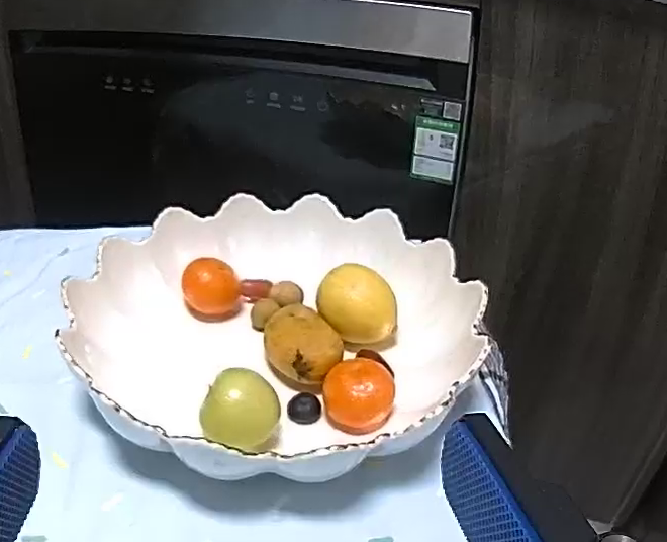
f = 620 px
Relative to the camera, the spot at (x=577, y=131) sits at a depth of fifty-five centimetres.
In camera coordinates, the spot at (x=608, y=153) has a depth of fifty-five centimetres.
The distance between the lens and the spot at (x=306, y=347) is forty centimetres.
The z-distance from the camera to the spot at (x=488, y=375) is forty-four centimetres.
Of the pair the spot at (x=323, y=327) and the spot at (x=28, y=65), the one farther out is the spot at (x=28, y=65).
